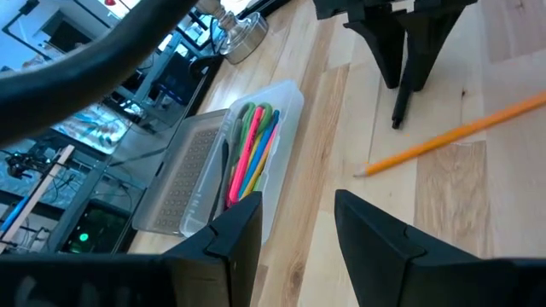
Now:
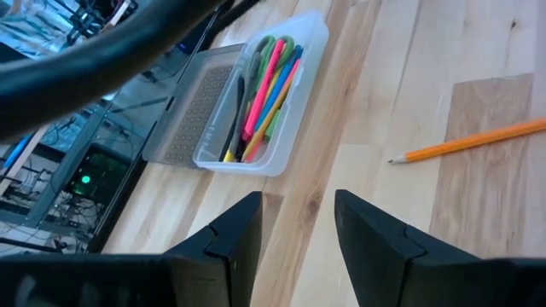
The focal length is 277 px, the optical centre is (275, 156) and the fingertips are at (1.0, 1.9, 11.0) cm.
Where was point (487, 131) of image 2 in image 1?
[452, 200]
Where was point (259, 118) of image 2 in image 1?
[243, 183]
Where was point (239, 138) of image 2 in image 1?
[224, 205]
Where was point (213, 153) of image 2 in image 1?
[201, 221]
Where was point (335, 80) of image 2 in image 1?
[312, 144]
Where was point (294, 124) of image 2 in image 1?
[275, 193]
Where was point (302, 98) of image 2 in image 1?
[281, 164]
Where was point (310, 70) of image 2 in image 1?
[286, 137]
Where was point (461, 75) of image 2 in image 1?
[423, 141]
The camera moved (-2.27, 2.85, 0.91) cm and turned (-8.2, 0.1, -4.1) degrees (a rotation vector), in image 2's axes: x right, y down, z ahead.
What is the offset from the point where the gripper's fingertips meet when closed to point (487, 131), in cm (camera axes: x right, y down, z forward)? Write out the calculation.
Match in image 1: (452, 200)
Lens distortion: small
With the camera's turn undone = (452, 200) rotated by (8.2, -0.1, 4.1) degrees = (446, 172)
Disparity in x = 446 - 487 = -41 px
Pixels from centre = 446 - 275 = 171 px
Depth = (focal length × move right - pixels from centre × move ahead) / disparity = (277 × (-2.27) - 171 × 0.91) / (-41) = (-628.79 - 155.61) / (-41) = -784.4 / (-41) = 19.1 cm
Right of the camera ≈ 14.8 cm
Down from the camera ≈ -1.7 cm
From the fingertips = (right, down, depth) - fingertips = (14.8, -1.7, 19.1) - (1.0, 1.9, 11.0) = (13.8, -3.6, 8.1) cm
Would the fingertips close on that exact spot? no
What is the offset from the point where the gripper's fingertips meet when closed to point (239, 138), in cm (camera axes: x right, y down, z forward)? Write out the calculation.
Match in image 1: (224, 205)
Lens distortion: small
With the camera's turn undone = (224, 205) rotated by (8.2, -0.1, 4.1) degrees = (222, 161)
Disparity in y = 161 - 138 = 23 px
Pixels from centre = 161 - 156 = 5 px
Depth = (focal length × move down - pixels from centre × move ahead) / disparity = (277 × 2.85 - 5 × 0.91) / 23 = (789.45 - 4.55) / 23 = 784.9 / 23 = 34.1 cm
Right of the camera = (x - centre x) × depth / focal length = (239 - 275) × 34.1 / 277 = -4.4 cm
Down from the camera = (y - centre y) × depth / focal length = (138 - 156) × 34.1 / 277 = -2.2 cm
From the fingertips = (right, down, depth) - fingertips = (-4.4, -2.2, 34.1) - (1.0, 1.9, 11.0) = (-5.4, -4.1, 23.1) cm
Would the fingertips close on that exact spot? no
